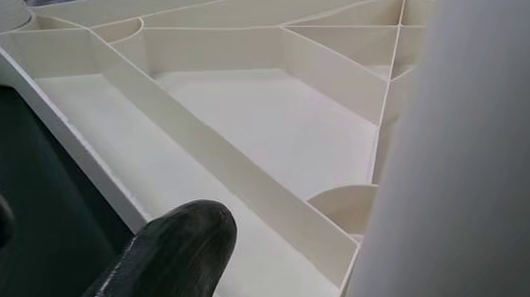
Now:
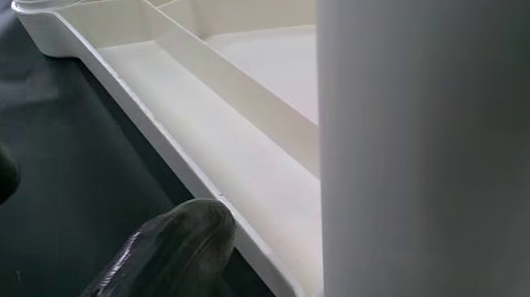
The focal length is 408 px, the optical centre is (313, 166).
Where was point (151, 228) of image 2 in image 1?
on the gripper
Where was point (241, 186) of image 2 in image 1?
hidden
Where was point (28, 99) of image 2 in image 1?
out of view
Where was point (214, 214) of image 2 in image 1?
on the gripper
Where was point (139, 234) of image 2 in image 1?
on the gripper
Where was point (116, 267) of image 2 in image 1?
on the gripper
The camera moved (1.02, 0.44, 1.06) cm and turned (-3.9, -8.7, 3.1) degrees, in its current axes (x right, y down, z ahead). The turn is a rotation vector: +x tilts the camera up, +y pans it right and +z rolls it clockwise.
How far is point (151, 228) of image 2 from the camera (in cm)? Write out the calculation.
Match in image 1: it moves with the camera, so can't triangulate
Estimated depth ≈ 7.3 cm
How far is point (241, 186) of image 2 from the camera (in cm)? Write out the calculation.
Match in image 1: hidden, so can't triangulate
Estimated depth ≈ 16.5 cm
